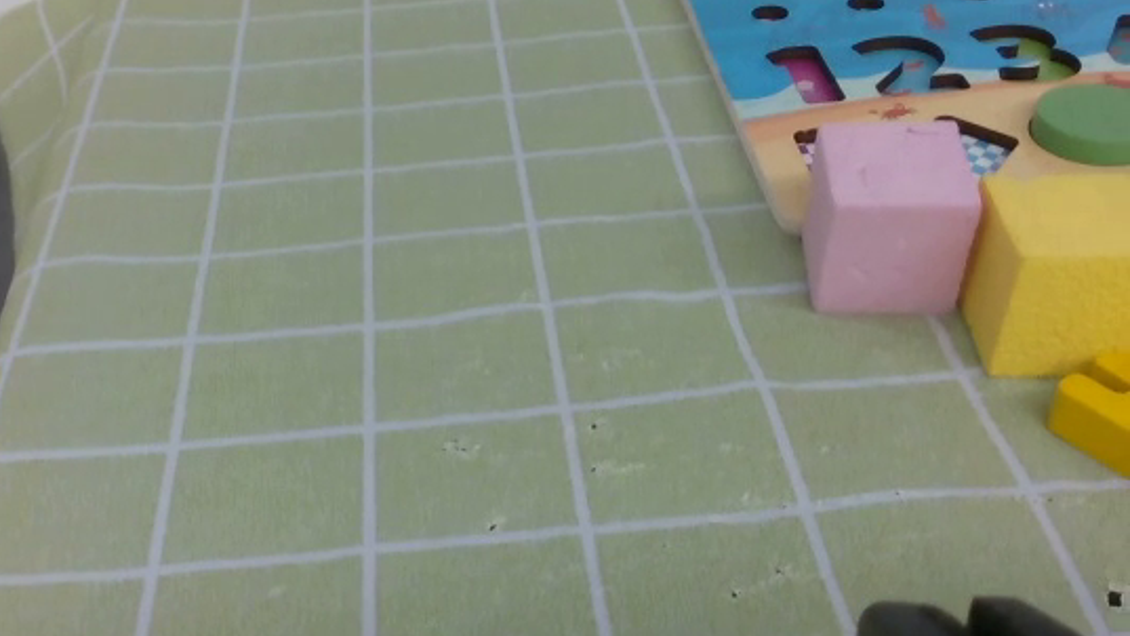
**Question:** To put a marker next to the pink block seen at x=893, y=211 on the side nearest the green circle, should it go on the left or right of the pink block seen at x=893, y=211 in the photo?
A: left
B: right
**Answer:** B

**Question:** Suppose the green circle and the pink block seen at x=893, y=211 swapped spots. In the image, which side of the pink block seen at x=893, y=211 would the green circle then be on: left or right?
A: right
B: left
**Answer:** B

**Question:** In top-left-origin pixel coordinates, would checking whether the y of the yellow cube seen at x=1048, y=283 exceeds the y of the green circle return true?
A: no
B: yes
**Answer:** B

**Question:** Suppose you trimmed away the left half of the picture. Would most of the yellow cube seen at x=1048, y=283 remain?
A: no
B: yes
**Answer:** B

